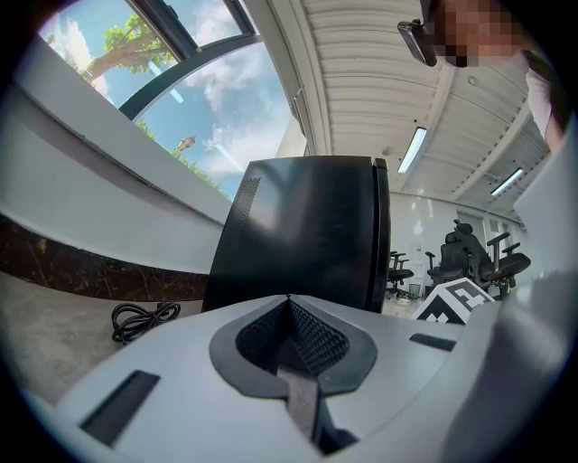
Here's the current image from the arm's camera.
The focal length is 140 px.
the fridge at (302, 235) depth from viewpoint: 264 mm.
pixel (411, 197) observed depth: 3071 mm.
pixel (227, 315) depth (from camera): 74 mm.
